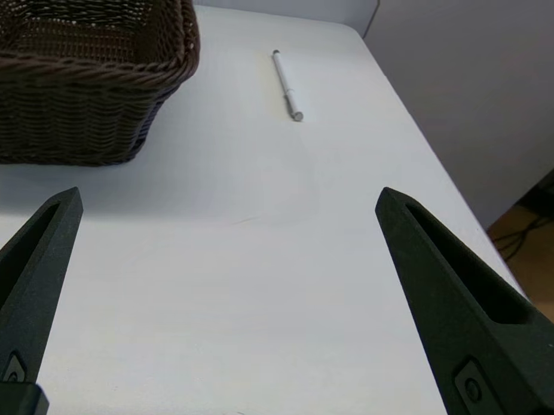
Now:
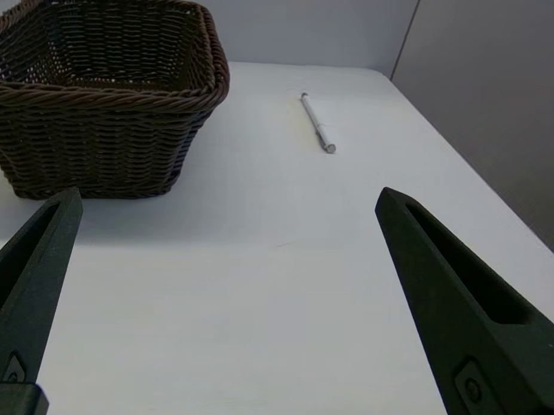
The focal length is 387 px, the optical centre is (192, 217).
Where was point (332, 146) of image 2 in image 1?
[300, 114]
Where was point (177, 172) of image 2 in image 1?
[142, 140]
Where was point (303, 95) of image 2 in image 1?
[275, 52]
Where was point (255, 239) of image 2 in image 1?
[217, 214]
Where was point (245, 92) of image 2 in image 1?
[215, 44]
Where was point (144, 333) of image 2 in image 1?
[107, 311]
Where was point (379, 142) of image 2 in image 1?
[344, 111]
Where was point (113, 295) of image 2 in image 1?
[76, 272]
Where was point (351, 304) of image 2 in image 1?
[303, 283]
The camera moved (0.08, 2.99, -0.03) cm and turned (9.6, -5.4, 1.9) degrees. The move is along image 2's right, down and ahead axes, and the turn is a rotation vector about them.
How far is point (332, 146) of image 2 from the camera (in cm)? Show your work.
Match in image 1: (300, 114)
Lens distortion: small
Corrected for the turn = (300, 114) rotated by (-9.6, 5.4, -1.9) degrees = (334, 175)
Disparity in y = 175 - 146 = 29 px
Pixels from centre = 175 - 217 = -42 px
Depth = (focal length * move down - pixels from centre * move ahead) / disparity = (387 * 2.99 - (-42) * (-0.03)) / 29 = (1157.13 - 1.26) / 29 = 1155.87 / 29 = 39.9 cm
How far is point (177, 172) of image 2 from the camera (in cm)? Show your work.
Match in image 1: (142, 140)
Lens distortion: small
Corrected for the turn = (142, 140) rotated by (-9.6, 5.4, -1.9) degrees = (178, 207)
Disparity in y = 207 - 172 = 35 px
Pixels from centre = 207 - 217 = -10 px
Depth = (focal length * move down - pixels from centre * move ahead) / disparity = (387 * 2.99 - (-10) * (-0.03)) / 35 = (1157.13 - 0.3) / 35 = 1156.83 / 35 = 33.1 cm
